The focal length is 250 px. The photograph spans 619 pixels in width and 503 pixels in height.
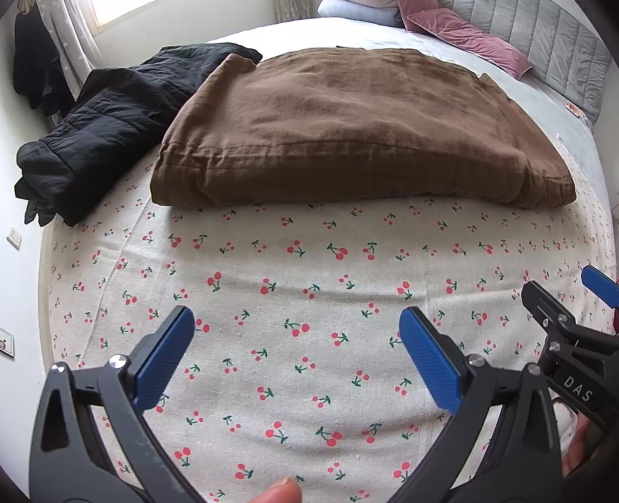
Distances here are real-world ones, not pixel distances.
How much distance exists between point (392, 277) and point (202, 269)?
158 millimetres

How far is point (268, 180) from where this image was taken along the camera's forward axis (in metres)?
0.20

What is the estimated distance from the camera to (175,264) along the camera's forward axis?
7.79 inches

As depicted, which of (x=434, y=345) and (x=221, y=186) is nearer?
(x=434, y=345)

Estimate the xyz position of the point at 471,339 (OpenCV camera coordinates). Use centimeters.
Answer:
(12.4, 6.8, 14.8)

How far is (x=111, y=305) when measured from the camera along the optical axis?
0.578 ft

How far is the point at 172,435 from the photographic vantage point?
123 mm

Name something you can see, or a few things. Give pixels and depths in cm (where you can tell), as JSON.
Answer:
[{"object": "cherry-print sheet", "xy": [305, 268], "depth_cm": 19.4}, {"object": "black padded jacket", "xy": [105, 116], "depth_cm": 25.6}, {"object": "wall", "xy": [9, 268]}, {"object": "large brown garment", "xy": [345, 128], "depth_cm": 19.6}]

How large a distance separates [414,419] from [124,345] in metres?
0.24

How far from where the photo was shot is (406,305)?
17.1cm

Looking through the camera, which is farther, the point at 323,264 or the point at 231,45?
the point at 231,45

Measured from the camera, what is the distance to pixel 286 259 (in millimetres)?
199

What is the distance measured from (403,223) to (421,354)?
0.457 feet

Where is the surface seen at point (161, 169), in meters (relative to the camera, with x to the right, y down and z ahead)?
(-0.142, -0.079, 0.194)

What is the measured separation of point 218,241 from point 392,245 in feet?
0.50

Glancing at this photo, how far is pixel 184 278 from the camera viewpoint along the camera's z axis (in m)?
0.19

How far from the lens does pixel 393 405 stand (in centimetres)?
13.7

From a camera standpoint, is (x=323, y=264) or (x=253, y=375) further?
(x=323, y=264)
